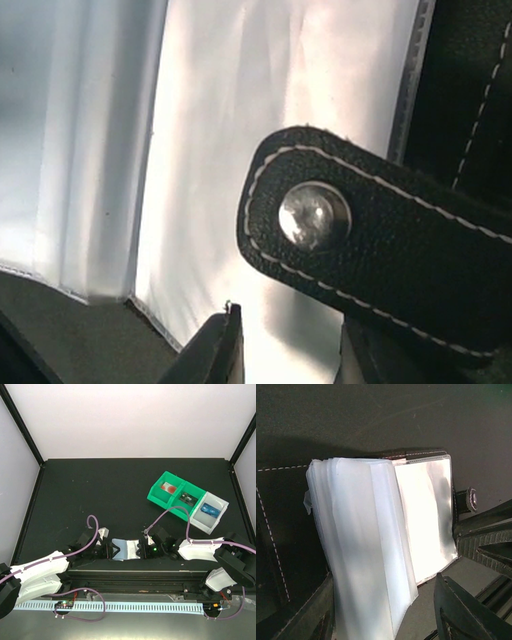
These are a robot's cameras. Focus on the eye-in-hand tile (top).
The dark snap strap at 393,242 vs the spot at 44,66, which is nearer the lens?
The dark snap strap at 393,242

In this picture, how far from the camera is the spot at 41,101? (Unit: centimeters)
13.4 cm

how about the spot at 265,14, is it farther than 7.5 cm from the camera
Yes

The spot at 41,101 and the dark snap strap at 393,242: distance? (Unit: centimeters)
10.3 cm

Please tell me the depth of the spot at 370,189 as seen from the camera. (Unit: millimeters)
65 mm

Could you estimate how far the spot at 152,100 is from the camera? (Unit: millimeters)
121 mm

